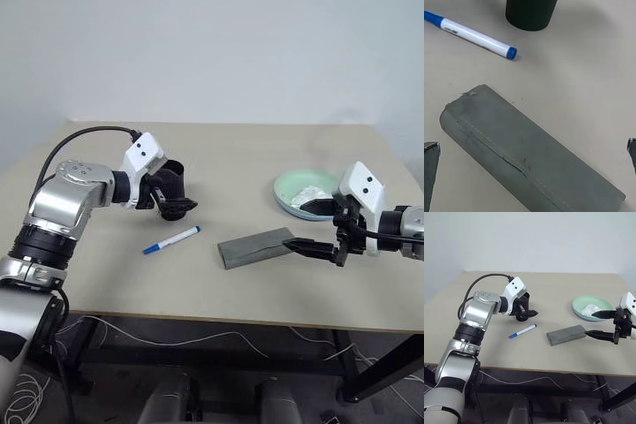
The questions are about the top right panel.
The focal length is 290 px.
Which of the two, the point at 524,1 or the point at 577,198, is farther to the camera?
the point at 524,1

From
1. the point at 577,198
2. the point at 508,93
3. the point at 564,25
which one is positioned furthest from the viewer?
the point at 564,25

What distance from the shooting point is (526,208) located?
0.215m

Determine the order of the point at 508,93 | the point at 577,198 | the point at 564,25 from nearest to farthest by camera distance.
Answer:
the point at 577,198 < the point at 508,93 < the point at 564,25

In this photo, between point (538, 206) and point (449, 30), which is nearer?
point (538, 206)

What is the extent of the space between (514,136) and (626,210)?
0.354ft

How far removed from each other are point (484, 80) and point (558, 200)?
0.144 metres

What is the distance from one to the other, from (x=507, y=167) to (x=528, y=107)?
80 mm

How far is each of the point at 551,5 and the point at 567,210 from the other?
0.776 feet

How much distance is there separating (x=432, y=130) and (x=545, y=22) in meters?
0.195

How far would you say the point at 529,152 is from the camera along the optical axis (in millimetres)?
221

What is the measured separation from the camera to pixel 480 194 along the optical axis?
0.700 feet

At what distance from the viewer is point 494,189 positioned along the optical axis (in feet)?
0.718

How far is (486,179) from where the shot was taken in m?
0.223

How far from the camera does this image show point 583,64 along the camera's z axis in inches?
13.15

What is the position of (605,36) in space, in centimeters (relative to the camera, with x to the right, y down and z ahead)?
(9.5, -8.7, 37.7)

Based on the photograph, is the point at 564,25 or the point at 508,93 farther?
the point at 564,25

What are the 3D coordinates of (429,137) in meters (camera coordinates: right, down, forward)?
(-0.086, 0.027, 0.236)

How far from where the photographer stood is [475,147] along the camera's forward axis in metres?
0.219

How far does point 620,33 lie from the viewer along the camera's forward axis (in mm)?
389

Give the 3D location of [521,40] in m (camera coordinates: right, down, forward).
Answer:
(-0.010, -0.077, 0.339)

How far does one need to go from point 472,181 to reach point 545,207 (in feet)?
0.197

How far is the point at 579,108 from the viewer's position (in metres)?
0.290
